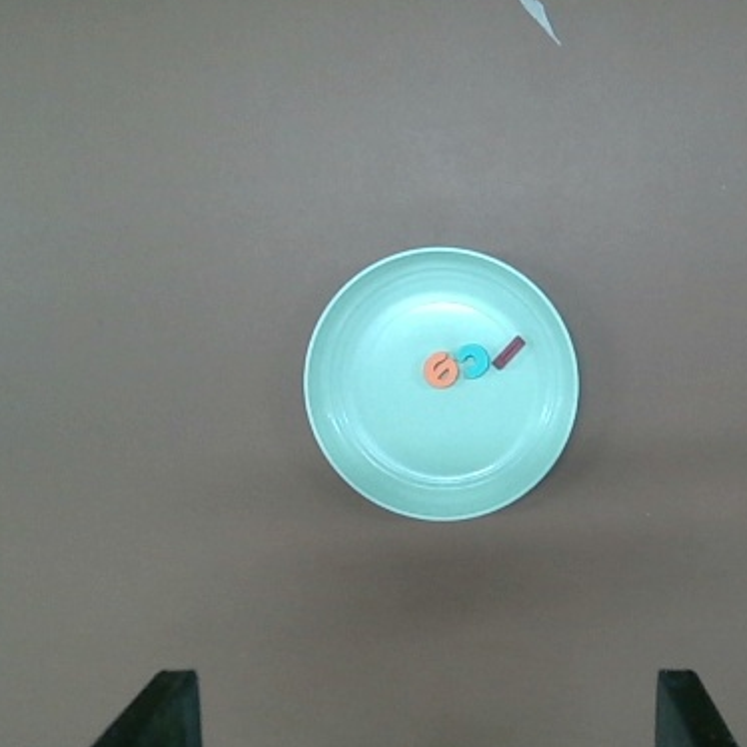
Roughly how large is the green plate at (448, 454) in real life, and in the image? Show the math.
Real span ≈ 19.7 cm
Edge pixels: (304, 384), (578, 384)
Apparent span = 578 - 304 = 274 px
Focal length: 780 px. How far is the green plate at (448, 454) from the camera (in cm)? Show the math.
Distance from the camera = focal length · real span / apparent span = 780 · 19.7 / 274 = 56.1 cm
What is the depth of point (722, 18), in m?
0.54
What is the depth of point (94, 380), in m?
0.59
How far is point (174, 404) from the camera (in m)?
0.59
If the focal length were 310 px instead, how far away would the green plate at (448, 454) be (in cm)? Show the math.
Distance from the camera = focal length · real span / apparent span = 310 · 19.7 / 274 = 22.3 cm
